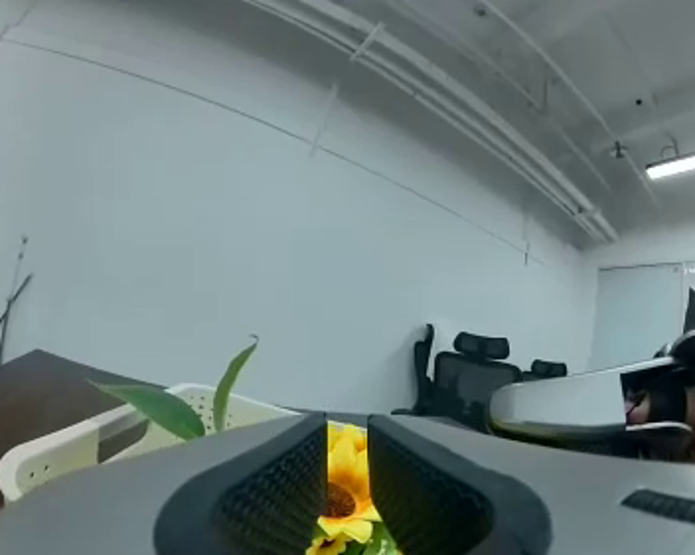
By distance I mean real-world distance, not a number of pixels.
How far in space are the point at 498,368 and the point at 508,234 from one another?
1.618 metres

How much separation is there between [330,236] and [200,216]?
0.811 meters

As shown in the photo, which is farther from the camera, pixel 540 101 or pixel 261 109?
pixel 540 101

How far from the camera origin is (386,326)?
2.054m

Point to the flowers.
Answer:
(342, 494)

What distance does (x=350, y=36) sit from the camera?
61.60 inches

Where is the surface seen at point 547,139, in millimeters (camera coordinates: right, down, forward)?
(2237, -1523, 2752)

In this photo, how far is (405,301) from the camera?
6.989 feet

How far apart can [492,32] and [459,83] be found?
99.7 cm

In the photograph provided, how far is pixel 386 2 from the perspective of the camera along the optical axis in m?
1.563

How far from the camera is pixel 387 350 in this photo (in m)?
2.051

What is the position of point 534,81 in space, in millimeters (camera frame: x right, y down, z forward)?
(1815, -1883, 2273)

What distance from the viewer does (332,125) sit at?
196.2 centimetres

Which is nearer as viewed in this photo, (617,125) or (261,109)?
(261,109)

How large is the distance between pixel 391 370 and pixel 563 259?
267.0 cm

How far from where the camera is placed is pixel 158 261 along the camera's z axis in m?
1.501

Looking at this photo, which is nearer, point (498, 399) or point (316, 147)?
point (498, 399)

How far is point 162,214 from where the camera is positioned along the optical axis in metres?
1.512
